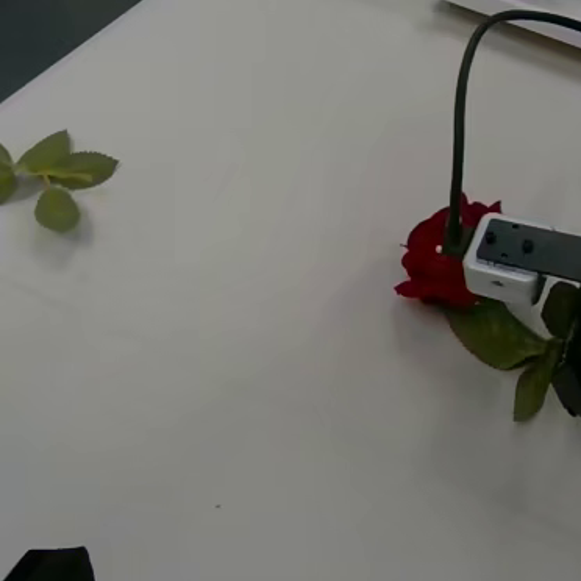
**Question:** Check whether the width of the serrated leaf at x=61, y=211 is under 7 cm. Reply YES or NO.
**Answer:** YES

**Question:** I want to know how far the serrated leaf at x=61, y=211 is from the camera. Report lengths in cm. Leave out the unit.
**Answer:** 41.2

